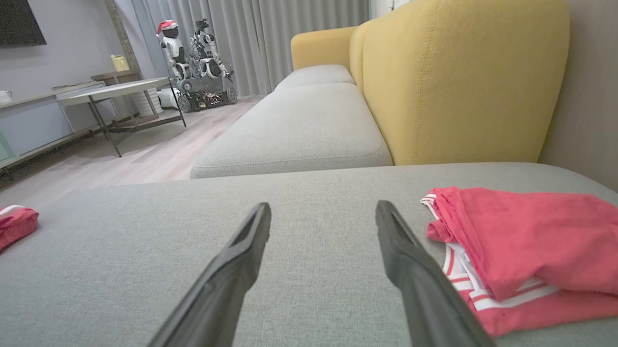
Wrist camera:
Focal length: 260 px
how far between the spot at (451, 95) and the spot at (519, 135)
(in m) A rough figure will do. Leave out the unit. 0.18
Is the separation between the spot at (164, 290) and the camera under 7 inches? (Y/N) N
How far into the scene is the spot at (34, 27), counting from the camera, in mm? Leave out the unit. 2209
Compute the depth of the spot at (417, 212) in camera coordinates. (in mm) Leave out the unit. 337
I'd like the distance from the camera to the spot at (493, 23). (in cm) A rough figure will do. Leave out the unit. 46
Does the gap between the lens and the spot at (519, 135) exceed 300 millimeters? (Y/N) Y
